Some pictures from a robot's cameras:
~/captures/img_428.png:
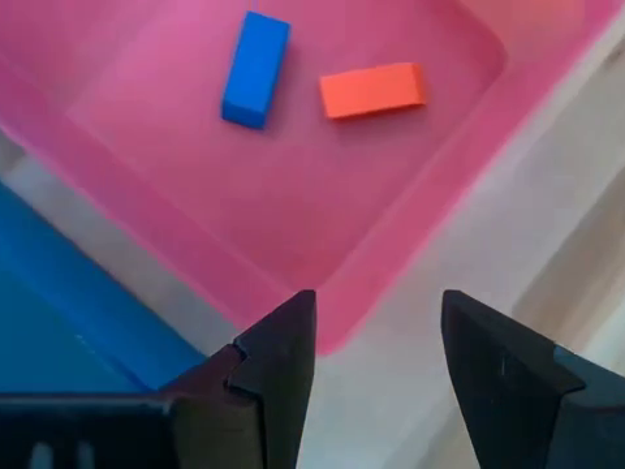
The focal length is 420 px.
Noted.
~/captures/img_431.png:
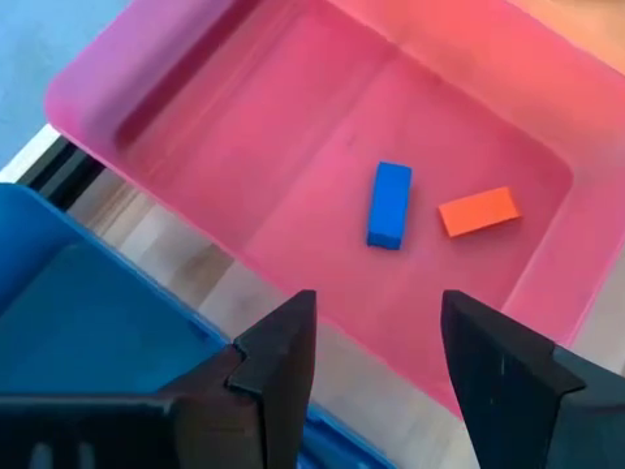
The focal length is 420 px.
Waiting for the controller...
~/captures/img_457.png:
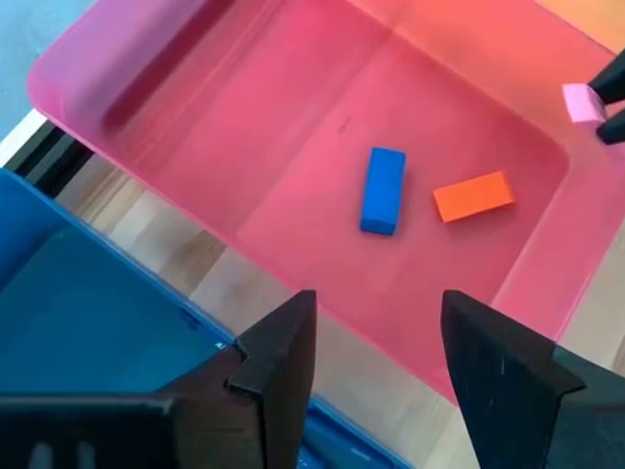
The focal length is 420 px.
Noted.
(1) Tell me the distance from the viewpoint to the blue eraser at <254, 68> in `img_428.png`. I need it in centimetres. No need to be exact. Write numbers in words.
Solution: Nineteen centimetres
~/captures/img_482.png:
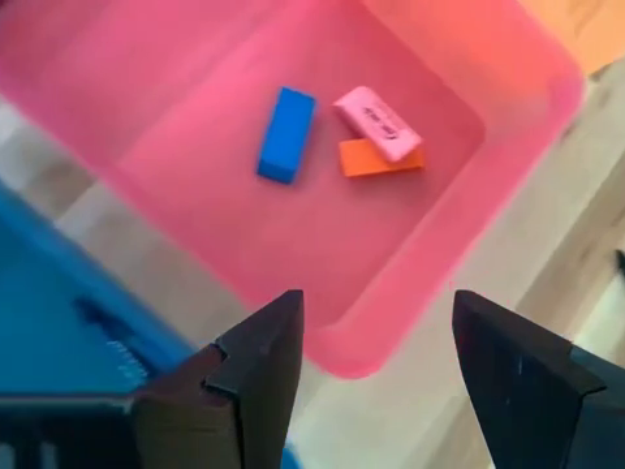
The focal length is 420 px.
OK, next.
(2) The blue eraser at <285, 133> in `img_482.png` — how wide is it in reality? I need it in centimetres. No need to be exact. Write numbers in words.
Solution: Two centimetres
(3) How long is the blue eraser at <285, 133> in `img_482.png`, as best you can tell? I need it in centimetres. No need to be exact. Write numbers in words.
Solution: Five centimetres
